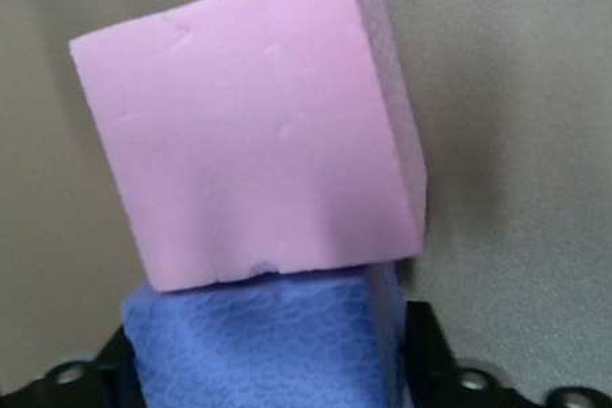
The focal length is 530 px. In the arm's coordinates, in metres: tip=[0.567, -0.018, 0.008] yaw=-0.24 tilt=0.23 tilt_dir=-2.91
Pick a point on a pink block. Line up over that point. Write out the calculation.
Pink block: at (252, 113)
Spot straight below the gripper: (285, 337)
Gap right in the image ≈ 0.009 m (measured parallel to the ground, though from here the point appears left of the landing spot)
Gap up in the image ≈ 0.078 m
Image right, in the arm's axes = (cos(yaw), sin(yaw)) = (cos(-0.24), sin(-0.24)) = (0.971, -0.238)
Image up, in the arm's axes = (-sin(yaw), cos(yaw)) = (0.238, 0.971)
Move = gap right × image right + gap up × image up = 0.009 × (0.971, -0.238) + 0.078 × (0.238, 0.971) = (0.027, 0.074) m
Target = tip + move = (0.567, -0.018) + (0.027, 0.074) = (0.594, 0.056) m
Distance to move = √(0.027² + 0.074²) = 0.079 m
Lined up already (within 0.02 m)? 0.079 ≥ 0.02, so no
